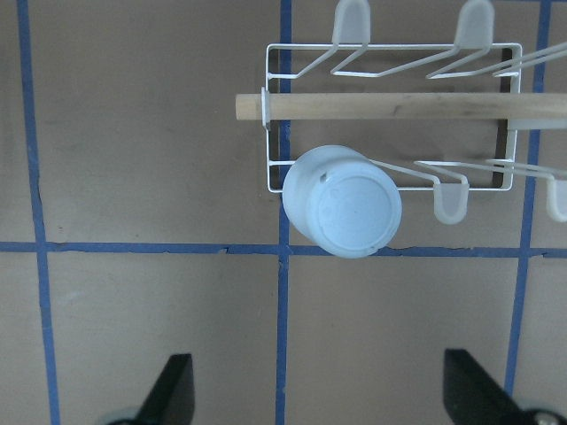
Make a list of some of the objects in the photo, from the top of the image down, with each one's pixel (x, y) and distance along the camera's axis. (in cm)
- white wire rack: [473, 40]; 22.5 cm
- wooden dowel: [362, 105]; 21.4 cm

